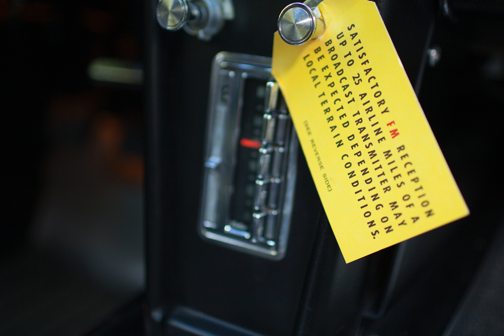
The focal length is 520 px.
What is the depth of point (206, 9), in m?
0.280
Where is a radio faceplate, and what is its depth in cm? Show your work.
Position in the image: (248, 159)
Edge pixels: (243, 55), (253, 254)
Apparent size = √((253 - 243)² + (254 - 55)²) = 199 px
Physical size ≈ 11.4 cm
Distance from the camera = focal length × physical size / apparent size = 520 × 11.4 / 199 = 29.8 cm
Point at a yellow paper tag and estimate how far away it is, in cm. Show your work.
Position in the image: (365, 131)
Edge pixels: (318, 5), (404, 238)
Apparent size = √((404 - 318)² + (238 - 5)²) = 248 px
Physical size ≈ 11.9 cm
Distance from the camera = focal length × physical size / apparent size = 520 × 11.9 / 248 = 25.0 cm
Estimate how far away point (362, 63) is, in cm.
24.8
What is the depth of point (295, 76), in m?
0.270
